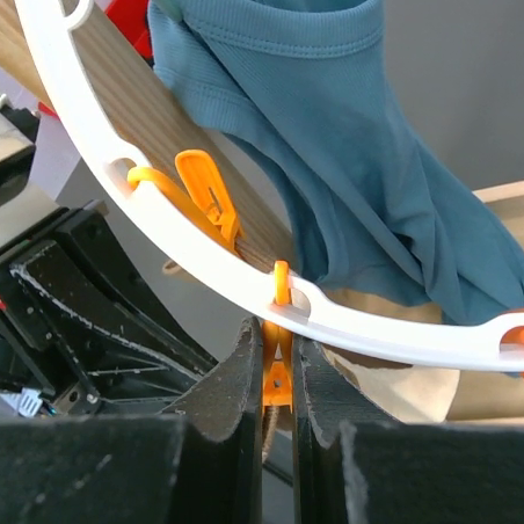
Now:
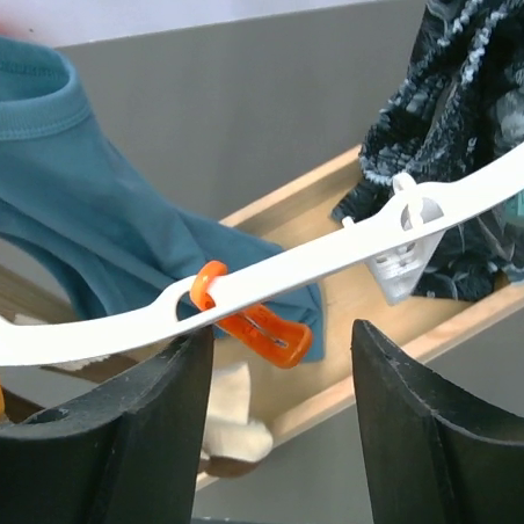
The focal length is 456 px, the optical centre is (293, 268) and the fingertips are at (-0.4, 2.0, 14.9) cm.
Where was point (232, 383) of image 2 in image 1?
[437, 375]
